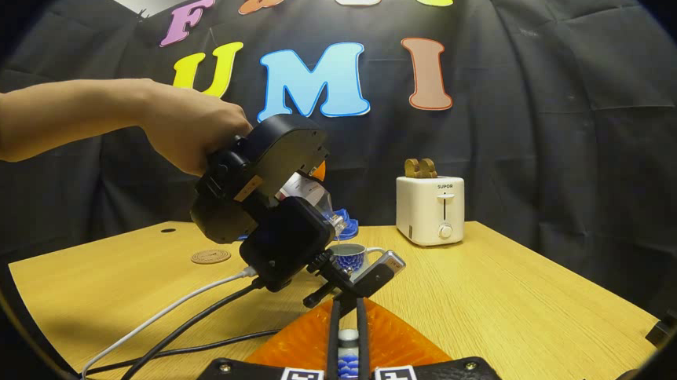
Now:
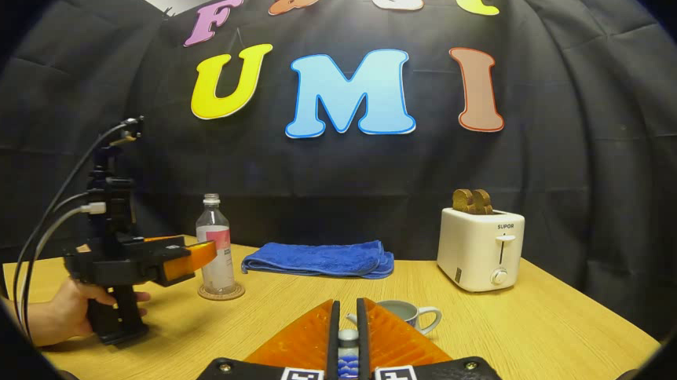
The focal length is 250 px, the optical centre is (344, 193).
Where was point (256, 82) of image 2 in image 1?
[229, 77]
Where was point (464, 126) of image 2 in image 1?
[414, 106]
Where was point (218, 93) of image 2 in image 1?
[195, 88]
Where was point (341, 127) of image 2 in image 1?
[305, 112]
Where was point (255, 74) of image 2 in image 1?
[228, 70]
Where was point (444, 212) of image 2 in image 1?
[398, 180]
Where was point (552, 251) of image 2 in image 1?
[504, 215]
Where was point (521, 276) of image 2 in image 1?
[468, 233]
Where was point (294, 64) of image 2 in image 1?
[263, 59]
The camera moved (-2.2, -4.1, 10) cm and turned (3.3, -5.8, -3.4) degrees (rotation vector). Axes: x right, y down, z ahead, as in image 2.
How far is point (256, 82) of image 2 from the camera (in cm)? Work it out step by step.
Same point in image 1: (229, 77)
Lens distortion: too large to triangulate
Depth by eye ≈ 66.1 cm
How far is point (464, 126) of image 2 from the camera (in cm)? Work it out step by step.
Same point in image 1: (414, 106)
Lens distortion: too large to triangulate
Depth by eye ≈ 60.7 cm
